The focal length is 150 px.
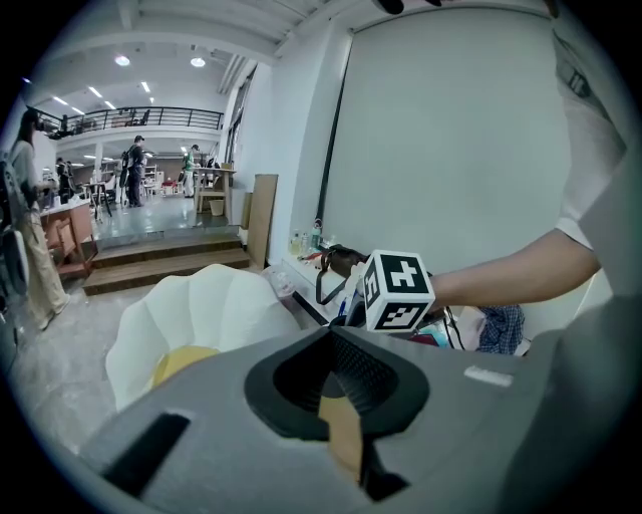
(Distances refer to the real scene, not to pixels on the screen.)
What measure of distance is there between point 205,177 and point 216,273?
247.5 centimetres

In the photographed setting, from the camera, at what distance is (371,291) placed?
6.79 inches

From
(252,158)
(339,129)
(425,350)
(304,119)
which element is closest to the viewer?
(425,350)

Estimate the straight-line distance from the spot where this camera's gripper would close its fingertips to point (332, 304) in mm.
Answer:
871

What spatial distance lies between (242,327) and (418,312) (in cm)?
65.2

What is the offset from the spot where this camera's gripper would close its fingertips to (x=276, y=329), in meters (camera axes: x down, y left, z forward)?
(0.232, 0.190, 0.416)

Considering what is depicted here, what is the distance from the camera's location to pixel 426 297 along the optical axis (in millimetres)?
137

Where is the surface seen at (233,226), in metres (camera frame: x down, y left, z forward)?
(-0.385, 1.245, 1.874)

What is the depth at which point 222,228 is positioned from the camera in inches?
69.62

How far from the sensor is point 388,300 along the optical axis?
139mm

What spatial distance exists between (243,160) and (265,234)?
1517mm

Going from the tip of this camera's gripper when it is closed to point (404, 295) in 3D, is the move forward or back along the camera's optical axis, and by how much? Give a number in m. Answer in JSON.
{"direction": "forward", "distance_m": 0.029}

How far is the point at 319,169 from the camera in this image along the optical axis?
1.09 meters

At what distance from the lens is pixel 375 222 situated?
35.99 inches

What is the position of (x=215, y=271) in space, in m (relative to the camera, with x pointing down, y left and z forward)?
(0.081, 0.518, 0.627)

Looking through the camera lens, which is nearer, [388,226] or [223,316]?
[223,316]

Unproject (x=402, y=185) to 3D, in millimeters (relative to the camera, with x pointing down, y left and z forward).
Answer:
(-388, -437, 750)

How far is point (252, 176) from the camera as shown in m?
1.68

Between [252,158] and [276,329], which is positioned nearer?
[276,329]

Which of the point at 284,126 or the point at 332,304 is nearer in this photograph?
the point at 332,304

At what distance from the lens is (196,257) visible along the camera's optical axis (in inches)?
51.33

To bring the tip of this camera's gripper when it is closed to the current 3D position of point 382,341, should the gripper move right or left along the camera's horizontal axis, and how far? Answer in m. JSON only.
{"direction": "right", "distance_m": 0.025}

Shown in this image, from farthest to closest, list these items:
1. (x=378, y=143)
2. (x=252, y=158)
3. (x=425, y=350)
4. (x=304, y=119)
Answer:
(x=252, y=158) > (x=304, y=119) > (x=378, y=143) > (x=425, y=350)

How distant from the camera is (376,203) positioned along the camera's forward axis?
0.89m

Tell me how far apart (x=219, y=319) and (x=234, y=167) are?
2.94m

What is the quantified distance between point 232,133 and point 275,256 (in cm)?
493.1

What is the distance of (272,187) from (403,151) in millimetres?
1106
